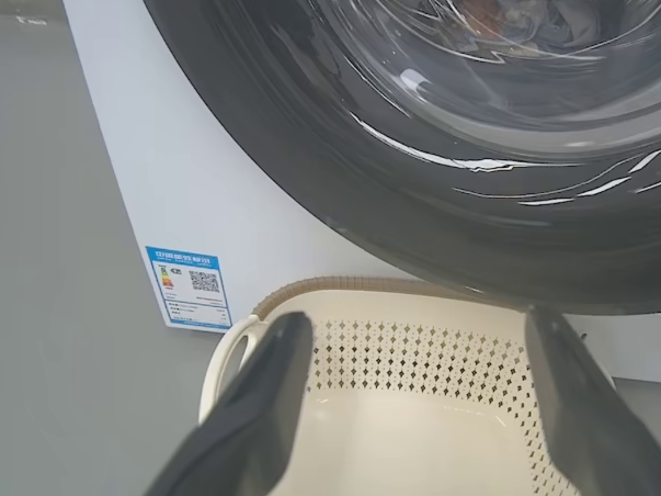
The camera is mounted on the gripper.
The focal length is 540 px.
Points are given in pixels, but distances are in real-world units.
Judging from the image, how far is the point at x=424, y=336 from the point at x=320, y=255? 119 millimeters
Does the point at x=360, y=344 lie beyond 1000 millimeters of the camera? no
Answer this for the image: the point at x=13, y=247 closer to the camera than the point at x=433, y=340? no
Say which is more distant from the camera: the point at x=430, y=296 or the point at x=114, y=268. the point at x=114, y=268
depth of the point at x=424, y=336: 478 millimeters
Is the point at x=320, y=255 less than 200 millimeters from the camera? no
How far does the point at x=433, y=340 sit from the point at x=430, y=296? 52 millimeters
